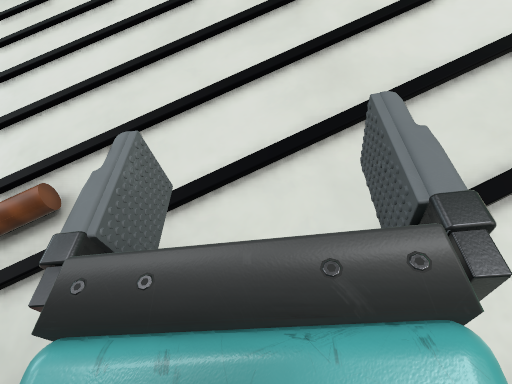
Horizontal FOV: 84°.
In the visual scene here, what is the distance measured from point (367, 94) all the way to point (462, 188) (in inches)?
16.03

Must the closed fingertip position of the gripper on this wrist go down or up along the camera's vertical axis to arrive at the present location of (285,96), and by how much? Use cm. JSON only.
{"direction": "up", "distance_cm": 13.6}

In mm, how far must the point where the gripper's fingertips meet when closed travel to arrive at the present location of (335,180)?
265

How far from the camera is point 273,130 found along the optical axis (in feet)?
1.43

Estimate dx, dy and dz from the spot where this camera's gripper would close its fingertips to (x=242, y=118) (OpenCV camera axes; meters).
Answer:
(-0.022, -0.098, 0.332)

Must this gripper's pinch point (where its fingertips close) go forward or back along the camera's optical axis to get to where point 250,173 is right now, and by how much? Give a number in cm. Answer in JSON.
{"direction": "forward", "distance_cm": 27.2}

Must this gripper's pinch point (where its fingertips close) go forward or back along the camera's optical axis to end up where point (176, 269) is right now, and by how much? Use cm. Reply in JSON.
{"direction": "back", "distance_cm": 6.1}

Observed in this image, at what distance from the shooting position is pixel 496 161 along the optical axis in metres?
0.34

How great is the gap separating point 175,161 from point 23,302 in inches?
10.63

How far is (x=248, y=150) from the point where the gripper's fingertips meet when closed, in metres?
0.30

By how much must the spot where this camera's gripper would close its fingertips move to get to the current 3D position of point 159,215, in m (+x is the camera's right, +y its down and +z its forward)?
(-0.044, 0.031, 0.001)

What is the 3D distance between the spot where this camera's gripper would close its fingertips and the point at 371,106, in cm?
5.0

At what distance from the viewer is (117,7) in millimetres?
748

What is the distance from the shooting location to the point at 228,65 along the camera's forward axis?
0.54 m

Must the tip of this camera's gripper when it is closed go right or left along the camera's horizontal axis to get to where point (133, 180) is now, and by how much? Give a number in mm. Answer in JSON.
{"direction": "left", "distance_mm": 48}

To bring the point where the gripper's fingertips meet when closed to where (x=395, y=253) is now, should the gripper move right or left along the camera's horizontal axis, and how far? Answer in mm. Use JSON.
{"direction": "right", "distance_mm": 30}

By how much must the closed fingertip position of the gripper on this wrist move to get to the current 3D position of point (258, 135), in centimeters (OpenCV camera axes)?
(0.4, -6.6, 30.8)

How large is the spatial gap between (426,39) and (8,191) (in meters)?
0.74

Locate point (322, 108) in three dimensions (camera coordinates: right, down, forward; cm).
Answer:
(10.2, -12.8, 44.0)

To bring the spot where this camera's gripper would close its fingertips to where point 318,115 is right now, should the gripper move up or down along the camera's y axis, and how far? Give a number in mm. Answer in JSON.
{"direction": "up", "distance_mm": 96}
